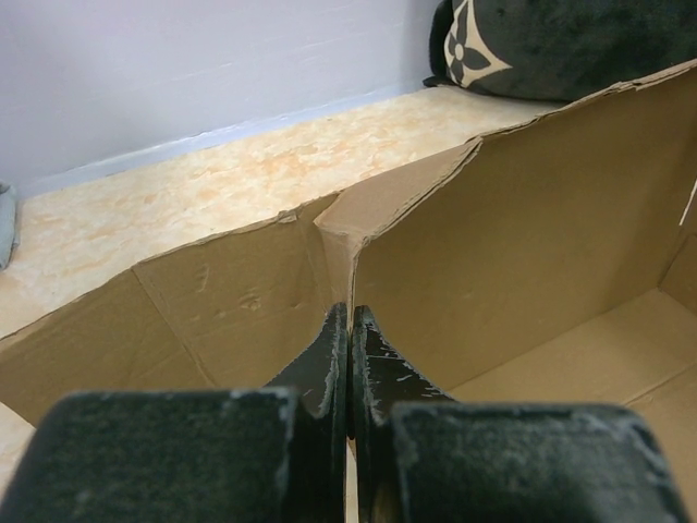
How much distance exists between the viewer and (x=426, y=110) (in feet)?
1.922

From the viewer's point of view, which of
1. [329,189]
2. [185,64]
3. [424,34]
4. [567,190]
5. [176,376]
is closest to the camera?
[176,376]

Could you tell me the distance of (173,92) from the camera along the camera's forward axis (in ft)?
1.842

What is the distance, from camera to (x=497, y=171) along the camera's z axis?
19.2 centimetres

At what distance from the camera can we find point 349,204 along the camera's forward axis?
0.531 ft

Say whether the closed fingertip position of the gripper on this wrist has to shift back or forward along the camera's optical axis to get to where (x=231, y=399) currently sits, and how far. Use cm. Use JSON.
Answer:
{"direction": "back", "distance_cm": 11.5}

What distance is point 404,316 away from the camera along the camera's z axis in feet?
0.721

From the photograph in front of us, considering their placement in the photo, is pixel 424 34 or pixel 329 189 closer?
pixel 329 189

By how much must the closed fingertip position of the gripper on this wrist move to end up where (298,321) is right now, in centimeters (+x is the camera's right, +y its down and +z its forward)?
(-2.6, 0.8, 4.6)

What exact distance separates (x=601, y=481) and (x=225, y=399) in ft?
0.093

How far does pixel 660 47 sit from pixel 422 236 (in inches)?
16.13

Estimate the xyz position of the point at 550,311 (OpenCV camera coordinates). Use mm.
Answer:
(130, 32, 280)

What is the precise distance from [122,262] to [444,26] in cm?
51.9

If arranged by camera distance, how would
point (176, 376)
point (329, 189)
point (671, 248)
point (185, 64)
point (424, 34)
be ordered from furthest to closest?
1. point (424, 34)
2. point (185, 64)
3. point (329, 189)
4. point (671, 248)
5. point (176, 376)

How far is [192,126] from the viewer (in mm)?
600

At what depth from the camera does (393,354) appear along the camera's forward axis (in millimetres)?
100

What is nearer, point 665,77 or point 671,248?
point 665,77

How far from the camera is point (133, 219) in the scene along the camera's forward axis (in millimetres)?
485

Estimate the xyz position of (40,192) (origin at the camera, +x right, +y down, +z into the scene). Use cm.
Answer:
(-41.5, -9.3, 55.7)

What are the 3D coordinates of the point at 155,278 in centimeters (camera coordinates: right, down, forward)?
(-7.3, 0.6, 15.5)

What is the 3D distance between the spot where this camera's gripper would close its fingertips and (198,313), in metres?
0.068

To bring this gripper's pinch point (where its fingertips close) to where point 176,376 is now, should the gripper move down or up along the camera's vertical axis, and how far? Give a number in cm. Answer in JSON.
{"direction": "down", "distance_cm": 2.9}

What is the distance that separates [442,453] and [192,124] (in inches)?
25.51

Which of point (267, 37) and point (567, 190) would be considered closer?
point (567, 190)

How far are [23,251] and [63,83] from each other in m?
0.212

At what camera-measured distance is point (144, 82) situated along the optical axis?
1.780ft

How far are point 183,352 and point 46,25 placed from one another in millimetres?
505
